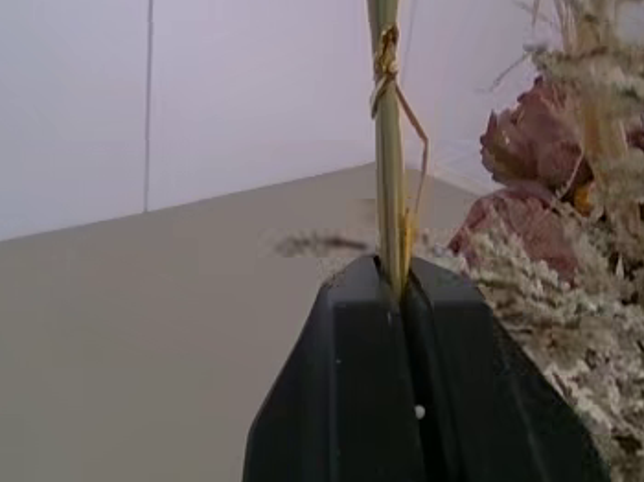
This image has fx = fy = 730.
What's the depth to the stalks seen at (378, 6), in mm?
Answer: 88 mm.
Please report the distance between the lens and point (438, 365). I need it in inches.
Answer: 2.8 in.
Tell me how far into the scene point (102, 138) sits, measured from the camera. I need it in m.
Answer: 0.666 m.
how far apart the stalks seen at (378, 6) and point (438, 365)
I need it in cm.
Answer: 4.4 cm.
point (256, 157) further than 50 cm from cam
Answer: Yes.
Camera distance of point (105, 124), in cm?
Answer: 66.2 cm.
